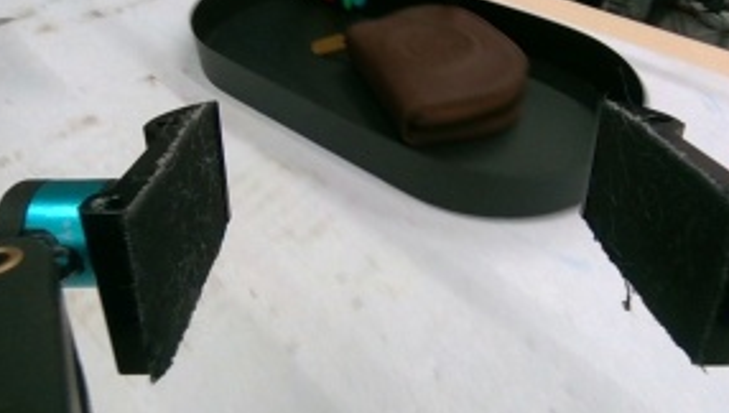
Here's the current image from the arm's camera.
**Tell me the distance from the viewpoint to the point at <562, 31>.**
The point at <562, 31> sits about 13.2 inches away.

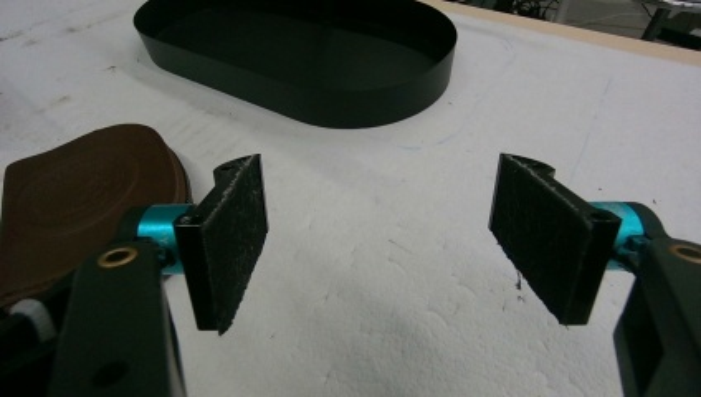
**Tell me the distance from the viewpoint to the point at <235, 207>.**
The point at <235, 207> sits about 3.5 inches away.

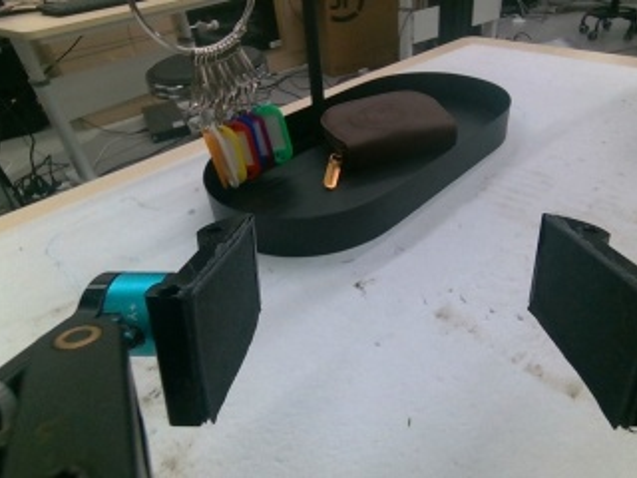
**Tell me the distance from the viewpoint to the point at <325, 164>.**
The point at <325, 164> sits about 14.7 inches away.

